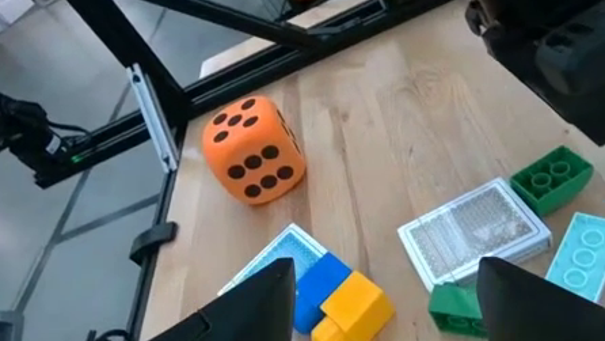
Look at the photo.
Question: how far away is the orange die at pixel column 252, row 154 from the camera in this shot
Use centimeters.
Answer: Estimated at 41.5 cm.

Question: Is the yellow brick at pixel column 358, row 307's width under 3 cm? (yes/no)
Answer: no

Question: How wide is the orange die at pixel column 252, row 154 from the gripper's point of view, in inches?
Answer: About 3.2 in.

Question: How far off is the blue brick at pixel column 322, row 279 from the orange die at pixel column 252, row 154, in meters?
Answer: Looks like 0.152 m.

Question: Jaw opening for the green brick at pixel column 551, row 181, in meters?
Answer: The green brick at pixel column 551, row 181: about 0.037 m.

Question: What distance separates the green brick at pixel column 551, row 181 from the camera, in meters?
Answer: 0.320 m or so.

